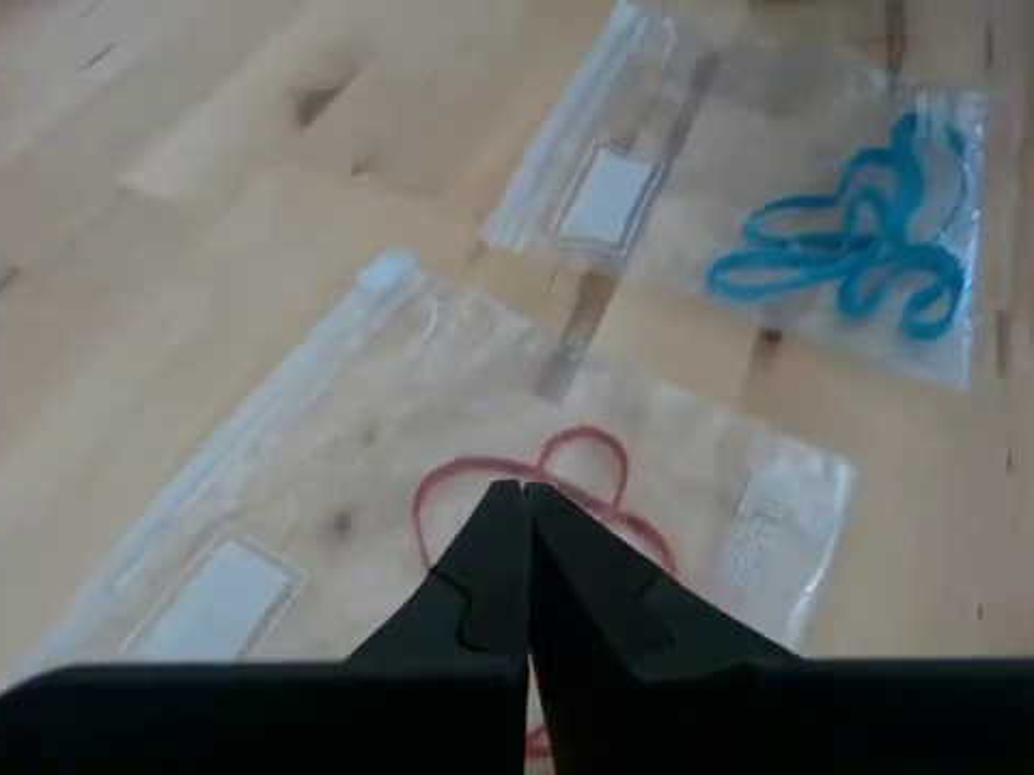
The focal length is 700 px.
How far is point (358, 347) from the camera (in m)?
0.212
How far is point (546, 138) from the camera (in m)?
0.267
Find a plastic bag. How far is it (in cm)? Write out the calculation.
Location: (748, 173)
Endpoints: (550, 115), (977, 243)
Size in pixels = sqrt((977 - 550)**2 + (243 - 115)**2) = 446 px
Actual size ~ 16.1 cm
Depth = focal length * actual size / size in pixels = 700 * 16.1 / 446 = 25.3 cm
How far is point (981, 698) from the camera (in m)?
0.035
